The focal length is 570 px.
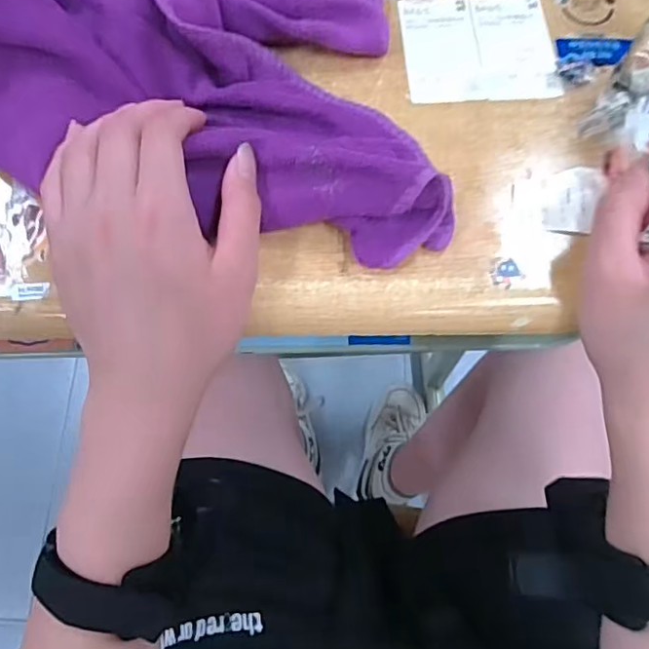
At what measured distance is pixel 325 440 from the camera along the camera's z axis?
98.4 cm

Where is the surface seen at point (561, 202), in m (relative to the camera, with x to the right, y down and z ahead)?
(0.115, -0.058, 0.283)

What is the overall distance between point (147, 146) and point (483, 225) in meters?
0.155

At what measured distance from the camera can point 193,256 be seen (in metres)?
0.234

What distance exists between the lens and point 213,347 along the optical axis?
0.801 ft

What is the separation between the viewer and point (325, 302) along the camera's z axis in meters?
0.262

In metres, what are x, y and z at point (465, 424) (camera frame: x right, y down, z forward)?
(0.152, 0.109, 0.613)

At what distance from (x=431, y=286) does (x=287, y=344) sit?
0.185 meters

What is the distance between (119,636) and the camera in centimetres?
24.4

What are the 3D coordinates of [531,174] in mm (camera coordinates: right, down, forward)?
(102, -73, 289)

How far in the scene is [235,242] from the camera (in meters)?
0.245

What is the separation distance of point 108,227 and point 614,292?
208 millimetres

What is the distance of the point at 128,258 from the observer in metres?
0.229

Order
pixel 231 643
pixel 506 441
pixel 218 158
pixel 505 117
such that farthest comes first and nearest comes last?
pixel 506 441
pixel 231 643
pixel 505 117
pixel 218 158

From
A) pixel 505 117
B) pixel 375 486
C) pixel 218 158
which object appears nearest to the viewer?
pixel 218 158

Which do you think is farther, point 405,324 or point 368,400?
point 368,400

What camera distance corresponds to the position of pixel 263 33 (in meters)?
0.298

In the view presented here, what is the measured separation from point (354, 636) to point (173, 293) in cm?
26.3

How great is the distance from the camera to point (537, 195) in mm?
284

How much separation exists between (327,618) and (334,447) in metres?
0.637

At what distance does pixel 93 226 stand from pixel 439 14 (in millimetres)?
231

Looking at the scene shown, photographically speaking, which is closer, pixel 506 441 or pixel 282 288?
pixel 282 288

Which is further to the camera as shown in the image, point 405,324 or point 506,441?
point 506,441
